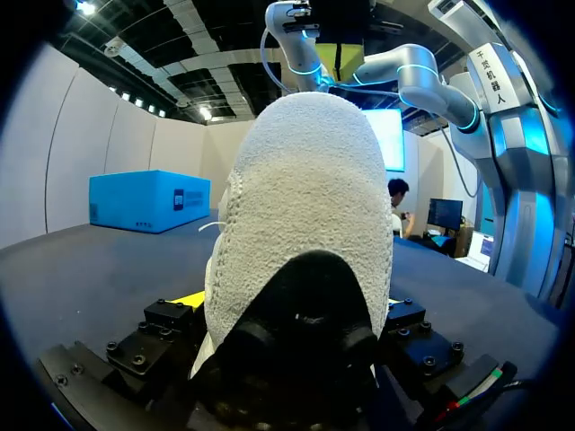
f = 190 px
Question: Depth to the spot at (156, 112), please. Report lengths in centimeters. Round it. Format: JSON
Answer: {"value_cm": 382}

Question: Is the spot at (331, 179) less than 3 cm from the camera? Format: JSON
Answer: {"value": false}

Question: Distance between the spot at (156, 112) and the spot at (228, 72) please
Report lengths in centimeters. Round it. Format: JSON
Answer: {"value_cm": 238}

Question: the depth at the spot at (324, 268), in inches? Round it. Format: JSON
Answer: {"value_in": 2}

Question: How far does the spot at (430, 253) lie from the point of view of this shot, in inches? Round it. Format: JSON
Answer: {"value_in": 13}

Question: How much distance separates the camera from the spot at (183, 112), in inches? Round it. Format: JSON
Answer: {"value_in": 176}

